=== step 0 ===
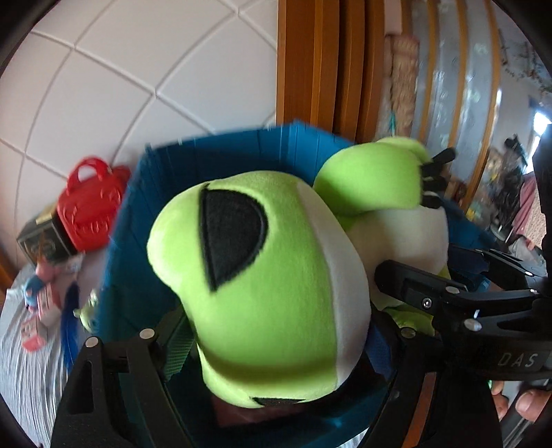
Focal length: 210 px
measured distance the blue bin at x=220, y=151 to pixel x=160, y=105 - 0.331 m.
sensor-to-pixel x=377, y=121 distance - 0.814 m.
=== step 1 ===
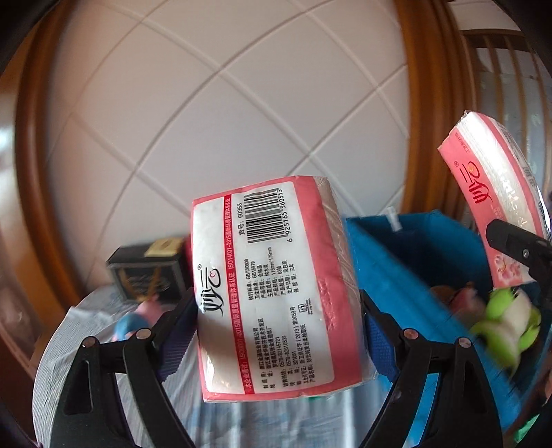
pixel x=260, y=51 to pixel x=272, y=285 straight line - 0.733 m.
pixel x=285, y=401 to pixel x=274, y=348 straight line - 0.411 m.
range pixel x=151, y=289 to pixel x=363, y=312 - 0.664 m.
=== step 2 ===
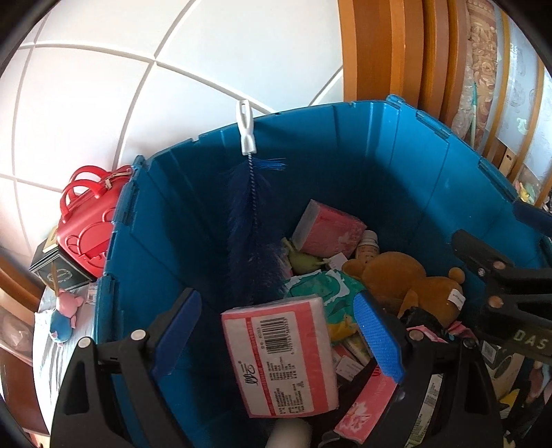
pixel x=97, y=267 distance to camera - 0.410 m.
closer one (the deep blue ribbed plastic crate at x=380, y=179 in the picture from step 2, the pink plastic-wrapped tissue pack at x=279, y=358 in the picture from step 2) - The pink plastic-wrapped tissue pack.
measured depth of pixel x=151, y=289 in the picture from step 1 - 0.572 m.
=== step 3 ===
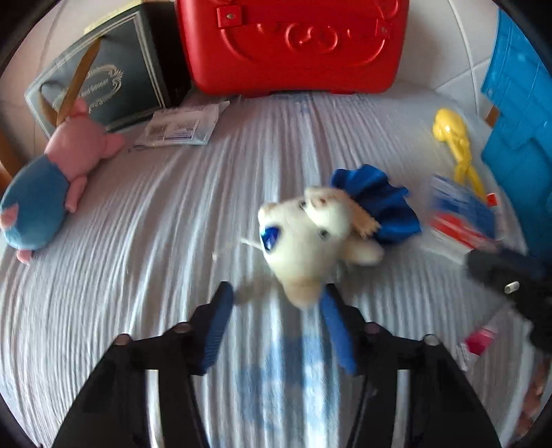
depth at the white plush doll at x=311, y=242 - 0.098 m.
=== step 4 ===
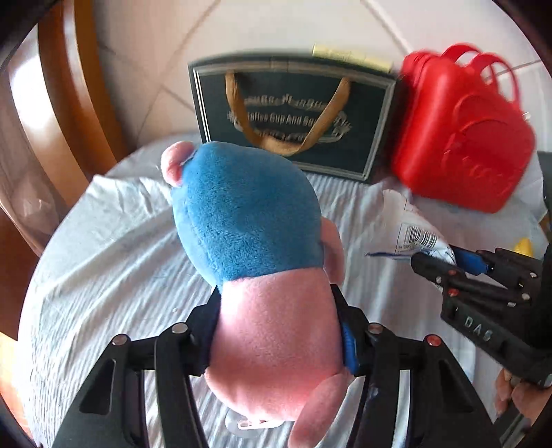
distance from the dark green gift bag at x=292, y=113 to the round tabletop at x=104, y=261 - 0.314 m.
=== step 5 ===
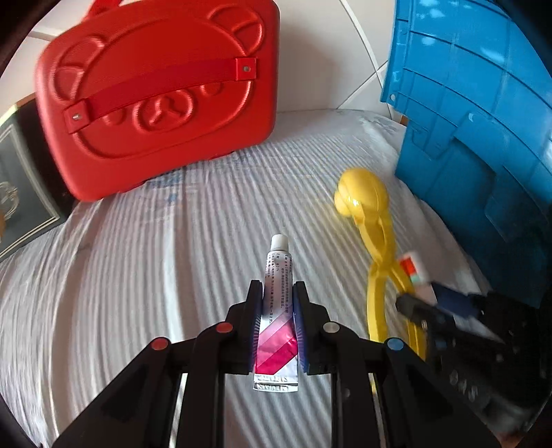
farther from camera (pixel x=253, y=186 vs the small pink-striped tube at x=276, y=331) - Pixel x=253, y=186.
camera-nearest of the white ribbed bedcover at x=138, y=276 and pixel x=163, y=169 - The white ribbed bedcover at x=138, y=276.
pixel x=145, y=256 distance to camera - 0.163 m.
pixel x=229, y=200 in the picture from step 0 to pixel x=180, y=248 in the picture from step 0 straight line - 0.027 m.
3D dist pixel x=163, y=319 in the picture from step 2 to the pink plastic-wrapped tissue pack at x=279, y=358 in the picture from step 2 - 0.108 m.
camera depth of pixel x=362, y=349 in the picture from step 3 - 0.069 m.
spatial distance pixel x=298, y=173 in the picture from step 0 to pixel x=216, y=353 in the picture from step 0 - 0.527 m.
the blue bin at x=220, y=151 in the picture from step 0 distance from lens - 0.487 m.
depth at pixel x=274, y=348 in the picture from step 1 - 0.083 m.
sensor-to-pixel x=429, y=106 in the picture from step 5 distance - 0.144 m.
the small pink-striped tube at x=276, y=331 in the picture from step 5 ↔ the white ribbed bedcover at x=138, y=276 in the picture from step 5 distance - 0.130 m.
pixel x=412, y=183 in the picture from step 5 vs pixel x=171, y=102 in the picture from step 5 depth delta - 0.081 m.
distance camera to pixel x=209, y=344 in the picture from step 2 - 0.207 m.
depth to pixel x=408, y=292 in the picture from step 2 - 0.232 m.
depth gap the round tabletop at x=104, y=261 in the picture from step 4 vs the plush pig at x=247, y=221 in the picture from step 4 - 0.118 m.
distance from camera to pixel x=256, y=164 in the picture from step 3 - 0.173 m.
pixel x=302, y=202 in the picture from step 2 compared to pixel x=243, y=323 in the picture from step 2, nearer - Pixel x=243, y=323 in the picture from step 2.
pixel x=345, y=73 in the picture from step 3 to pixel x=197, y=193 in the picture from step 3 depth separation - 0.044 m.
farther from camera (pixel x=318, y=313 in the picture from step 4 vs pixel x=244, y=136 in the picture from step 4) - Pixel x=244, y=136 in the picture from step 4.
